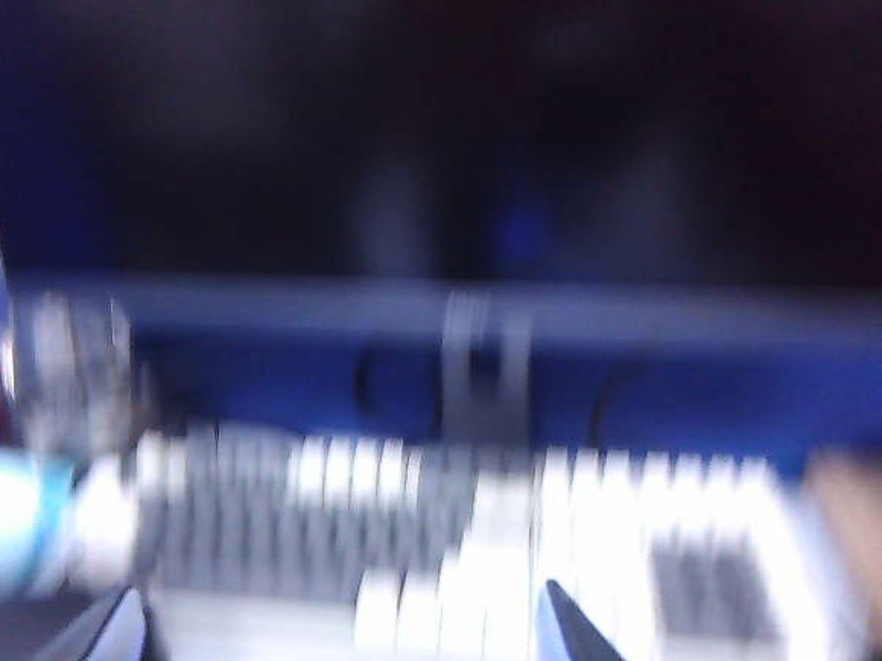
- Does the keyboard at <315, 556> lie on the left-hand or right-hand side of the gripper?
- Left
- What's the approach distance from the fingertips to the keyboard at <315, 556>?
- About 21.0 cm
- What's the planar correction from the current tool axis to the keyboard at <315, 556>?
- 4.8 cm to the left, then 25.5 cm down
